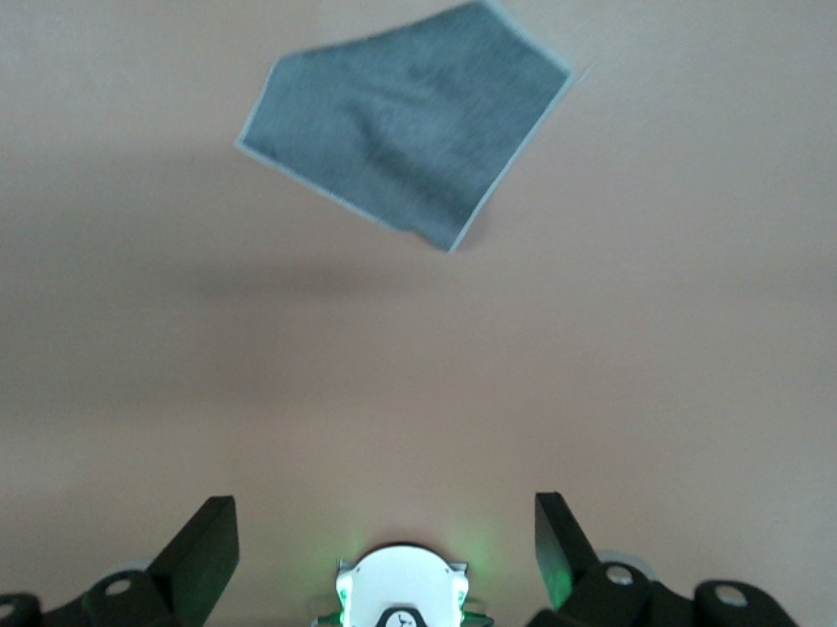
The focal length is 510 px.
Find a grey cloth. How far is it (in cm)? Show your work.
Pixel: (402, 123)
Endpoints: (326, 47), (505, 170)
Apparent size = √((505 - 326)² + (170 - 47)²) = 217 px
Real size ≈ 20.2 cm
Distance from the camera = focal length · real size / apparent size = 510 · 20.2 / 217 = 47.5 cm
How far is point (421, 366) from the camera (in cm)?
58.8
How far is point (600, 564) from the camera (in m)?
0.110
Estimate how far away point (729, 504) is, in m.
0.674
